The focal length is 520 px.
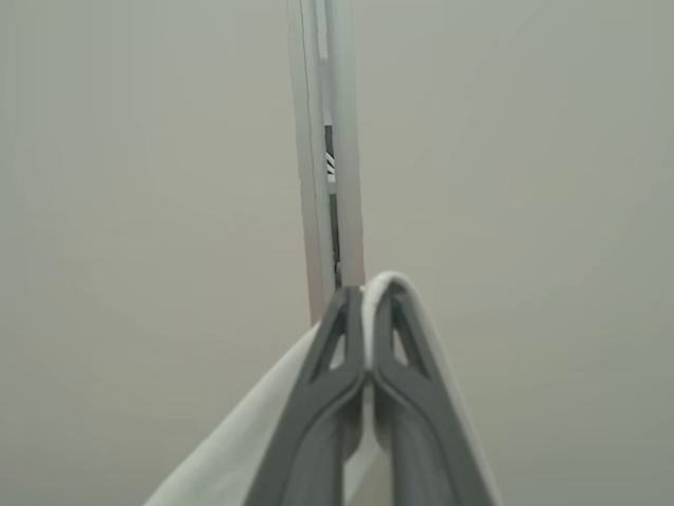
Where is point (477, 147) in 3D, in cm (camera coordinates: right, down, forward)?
(17.0, -12.9, 62.7)

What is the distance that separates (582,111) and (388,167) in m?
0.238

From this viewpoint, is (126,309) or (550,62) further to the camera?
(126,309)

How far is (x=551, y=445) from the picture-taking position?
663 mm

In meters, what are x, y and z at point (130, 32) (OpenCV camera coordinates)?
(-0.257, -0.275, 0.659)

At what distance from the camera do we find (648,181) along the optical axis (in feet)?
1.963

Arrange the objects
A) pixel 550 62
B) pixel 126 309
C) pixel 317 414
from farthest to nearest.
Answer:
pixel 126 309
pixel 550 62
pixel 317 414

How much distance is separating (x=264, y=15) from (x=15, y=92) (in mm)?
342

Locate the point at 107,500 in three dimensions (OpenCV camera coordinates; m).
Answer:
(-0.324, 0.349, 0.750)

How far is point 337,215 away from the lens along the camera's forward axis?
678 mm

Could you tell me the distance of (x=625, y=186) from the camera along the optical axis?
0.604 m

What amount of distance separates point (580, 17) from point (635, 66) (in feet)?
0.279

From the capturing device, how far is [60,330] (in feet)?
2.389

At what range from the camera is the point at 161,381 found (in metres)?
0.722

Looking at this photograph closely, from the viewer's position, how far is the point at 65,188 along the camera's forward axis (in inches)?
27.59

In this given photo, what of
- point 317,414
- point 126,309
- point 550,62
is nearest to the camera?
point 317,414

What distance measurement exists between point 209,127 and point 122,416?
1.351ft

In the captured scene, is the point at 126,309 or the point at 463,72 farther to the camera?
the point at 126,309

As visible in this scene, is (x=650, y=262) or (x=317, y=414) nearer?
(x=317, y=414)

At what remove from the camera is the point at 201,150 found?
26.51 inches

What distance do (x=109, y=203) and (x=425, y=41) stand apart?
45.1 cm

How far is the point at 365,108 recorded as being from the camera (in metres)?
0.640

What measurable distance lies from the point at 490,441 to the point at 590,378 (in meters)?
0.153
